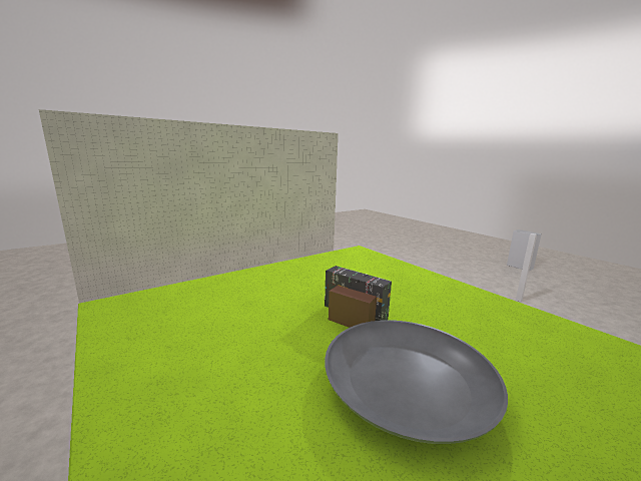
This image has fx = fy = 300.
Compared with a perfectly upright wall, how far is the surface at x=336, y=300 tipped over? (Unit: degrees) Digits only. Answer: 0
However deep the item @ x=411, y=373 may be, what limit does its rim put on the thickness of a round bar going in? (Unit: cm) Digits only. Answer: 23.0
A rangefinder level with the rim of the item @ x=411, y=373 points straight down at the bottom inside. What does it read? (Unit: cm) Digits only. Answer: 2.5
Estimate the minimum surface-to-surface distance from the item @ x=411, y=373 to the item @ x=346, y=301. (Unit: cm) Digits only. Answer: 0.7
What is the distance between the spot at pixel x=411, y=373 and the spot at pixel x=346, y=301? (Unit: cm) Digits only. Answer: 16.5
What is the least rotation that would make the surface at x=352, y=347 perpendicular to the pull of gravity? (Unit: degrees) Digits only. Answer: 29
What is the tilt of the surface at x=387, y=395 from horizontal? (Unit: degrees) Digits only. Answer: 0
